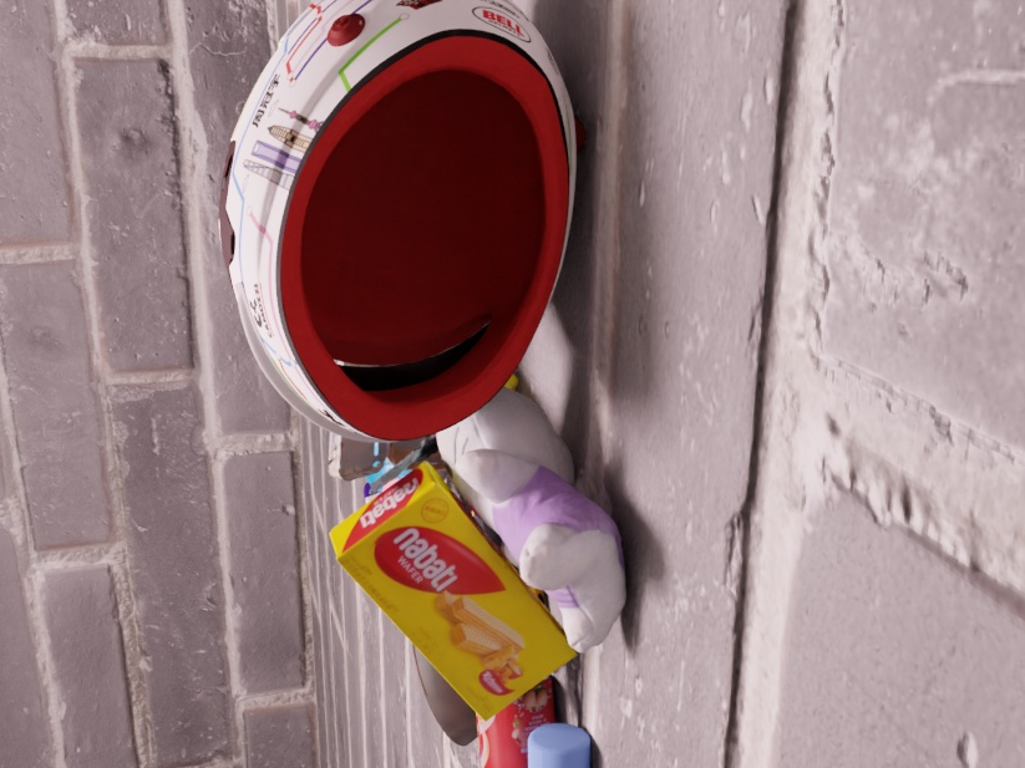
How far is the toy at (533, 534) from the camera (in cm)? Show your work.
Edges: (469, 415), (617, 621)
Real size across the line of sight ≈ 17.8 cm
Apparent size = √((617 - 469)² + (621 - 415)²) = 254 px
Focal length ≈ 1140 px
Distance from the camera = focal length × real size / apparent size = 1140 × 17.8 / 254 = 79.9 cm
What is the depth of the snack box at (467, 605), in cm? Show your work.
Edges: (372, 496), (528, 692)
Real size across the line of sight ≈ 18.8 cm
Apparent size = √((528 - 372)² + (692 - 496)²) = 251 px
Distance from the camera = focal length × real size / apparent size = 1140 × 18.8 / 251 = 85.4 cm
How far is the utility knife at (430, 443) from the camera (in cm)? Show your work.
Edges: (364, 478), (519, 377)
Real size across the line of sight ≈ 14.4 cm
Apparent size = √((519 - 364)² + (478 - 377)²) = 185 px
Distance from the camera = focal length × real size / apparent size = 1140 × 14.4 / 185 = 88.7 cm
